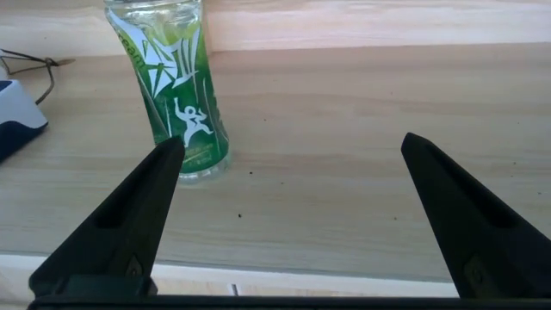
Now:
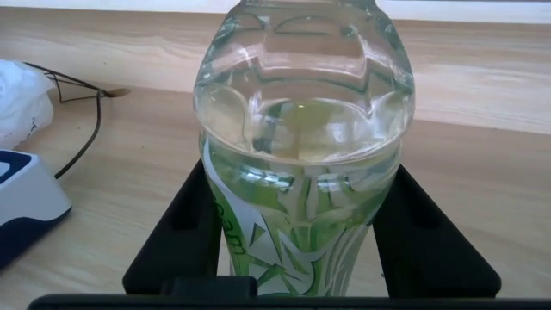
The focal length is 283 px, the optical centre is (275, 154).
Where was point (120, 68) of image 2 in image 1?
[62, 41]
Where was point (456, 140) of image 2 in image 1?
[331, 55]
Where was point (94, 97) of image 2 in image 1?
[42, 67]
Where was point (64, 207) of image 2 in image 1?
[42, 121]
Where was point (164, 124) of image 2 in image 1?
[111, 74]
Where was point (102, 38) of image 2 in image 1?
[39, 14]
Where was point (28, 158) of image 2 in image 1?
[10, 82]
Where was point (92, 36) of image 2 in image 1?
[28, 13]
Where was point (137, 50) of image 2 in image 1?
[75, 21]
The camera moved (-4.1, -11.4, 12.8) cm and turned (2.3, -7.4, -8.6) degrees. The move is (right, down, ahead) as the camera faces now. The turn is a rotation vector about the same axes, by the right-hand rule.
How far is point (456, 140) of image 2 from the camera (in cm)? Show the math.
Match in image 1: (331, 55)
Lens distortion: small
Without the rotation = (331, 55) rotated by (-2.3, 7.4, 8.6) degrees = (383, 77)
Parallax in x = 383 − 456 = -73 px
Pixels from centre = 383 − 275 = 108 px
Depth = (focal length × move right − pixels from centre × move ahead) ÷ parallax = (283 × (-4.1) − 108 × 12.8) ÷ (-73) = (-1160.3 − 1382.4) ÷ (-73) = -2542.7 ÷ (-73) = 34.8 cm
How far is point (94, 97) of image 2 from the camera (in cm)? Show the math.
Match in image 1: (42, 67)
Lens distortion: small
Without the rotation = (42, 67) rotated by (-2.3, 7.4, 8.6) degrees = (113, 58)
Parallax in y = 58 − 97 = -39 px
Pixels from centre = 58 − 154 = -96 px
Depth = (focal length × move down − pixels from centre × move ahead) ÷ parallax = (283 × (-11.4) − (-96) × 12.8) ÷ (-39) = (-3226.2 − (-1228.8)) ÷ (-39) = -1997.4 ÷ (-39) = 51.2 cm
